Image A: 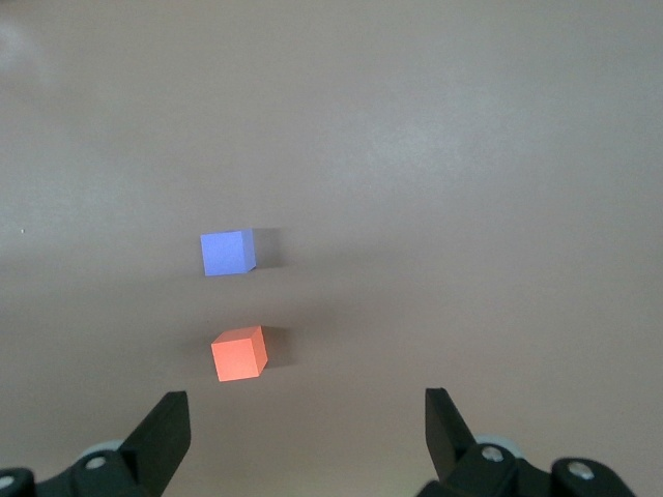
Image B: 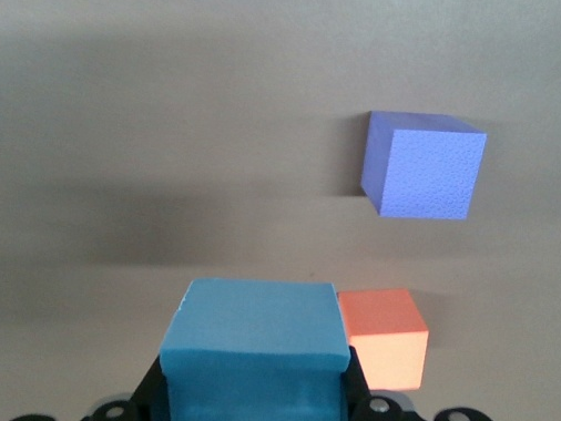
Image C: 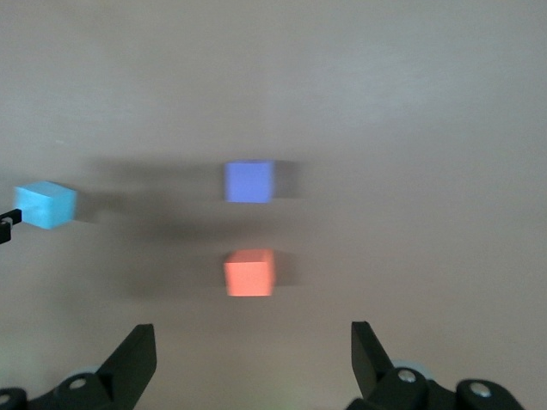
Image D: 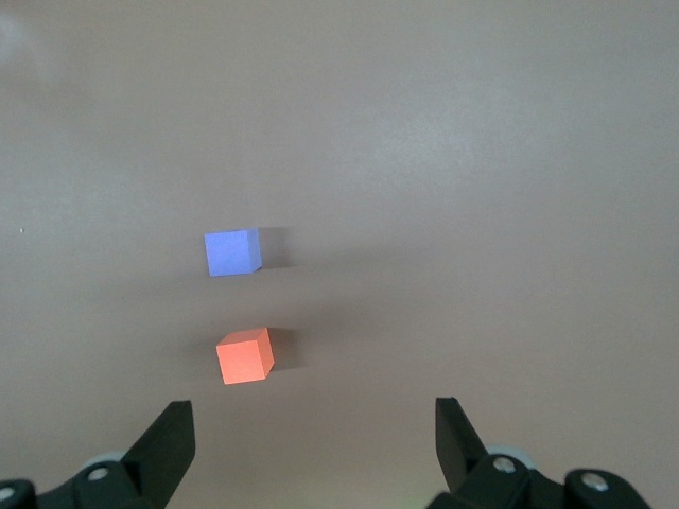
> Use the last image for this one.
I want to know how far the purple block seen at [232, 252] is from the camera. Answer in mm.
565
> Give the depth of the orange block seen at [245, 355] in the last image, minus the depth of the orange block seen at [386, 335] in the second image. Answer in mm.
256
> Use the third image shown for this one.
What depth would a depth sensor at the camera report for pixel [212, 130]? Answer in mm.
549
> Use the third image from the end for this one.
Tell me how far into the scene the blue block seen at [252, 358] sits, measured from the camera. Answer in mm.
151
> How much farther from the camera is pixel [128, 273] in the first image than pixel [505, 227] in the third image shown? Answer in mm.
123
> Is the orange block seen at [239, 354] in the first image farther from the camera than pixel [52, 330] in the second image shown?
yep
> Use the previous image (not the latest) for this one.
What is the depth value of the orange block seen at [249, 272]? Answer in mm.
536
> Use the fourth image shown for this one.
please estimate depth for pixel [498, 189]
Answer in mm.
587
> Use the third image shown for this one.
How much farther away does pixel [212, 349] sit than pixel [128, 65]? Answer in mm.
115
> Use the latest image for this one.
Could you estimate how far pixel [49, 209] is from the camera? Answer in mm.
637
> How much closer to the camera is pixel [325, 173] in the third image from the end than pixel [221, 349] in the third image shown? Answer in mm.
319
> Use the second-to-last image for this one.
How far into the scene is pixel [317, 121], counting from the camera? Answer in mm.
524
